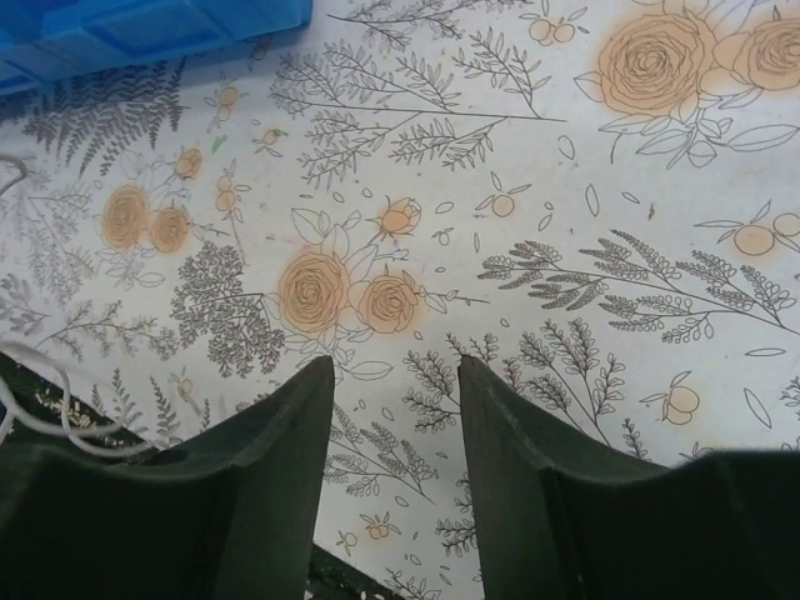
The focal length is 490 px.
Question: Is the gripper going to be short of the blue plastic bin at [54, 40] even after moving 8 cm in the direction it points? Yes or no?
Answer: yes

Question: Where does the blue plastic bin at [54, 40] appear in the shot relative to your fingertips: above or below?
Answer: above

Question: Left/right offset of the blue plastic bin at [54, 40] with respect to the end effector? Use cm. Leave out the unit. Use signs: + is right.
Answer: -18.1

